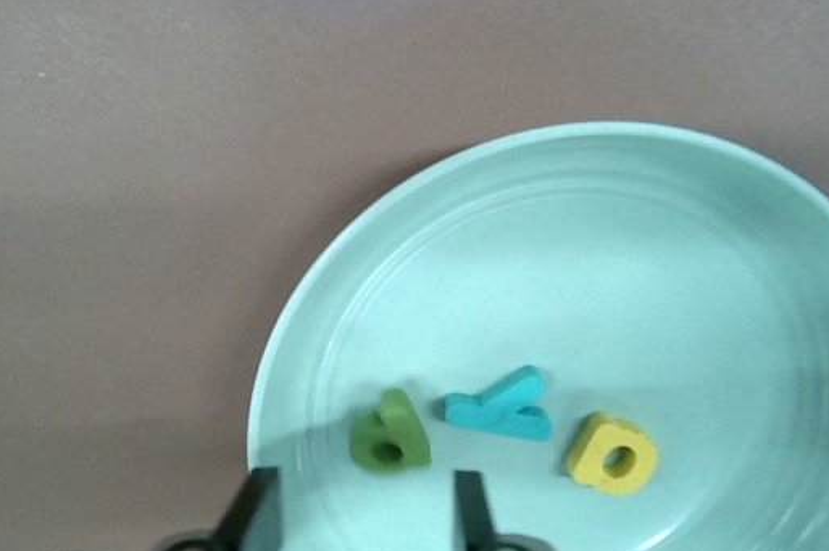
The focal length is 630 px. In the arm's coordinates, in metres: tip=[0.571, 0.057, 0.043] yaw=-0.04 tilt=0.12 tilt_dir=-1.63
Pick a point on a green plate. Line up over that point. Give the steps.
Green plate: pixel (691, 294)
Where the gripper would land: (375, 437)
Gap right in the image: about 0.099 m
Gap up in the image: about 0.046 m
Image right, in the arm's axes = (cos(yaw), sin(yaw)) = (cos(-0.04), sin(-0.04)) = (0.999, -0.040)
Image up, in the arm's axes = (-sin(yaw), cos(yaw)) = (0.040, 0.999)
Move = gap right * image right + gap up * image up = 0.099 * (0.999, -0.040) + 0.046 * (0.040, 0.999) = (0.101, 0.042) m
Target = tip + move = (0.571, 0.057) + (0.101, 0.042) = (0.672, 0.099) m
Length of the move = sqrt(0.101^2 + 0.042^2) = 0.109 m
Lined up before the move (within 0.02 m)? 0.109 >= 0.02, so no
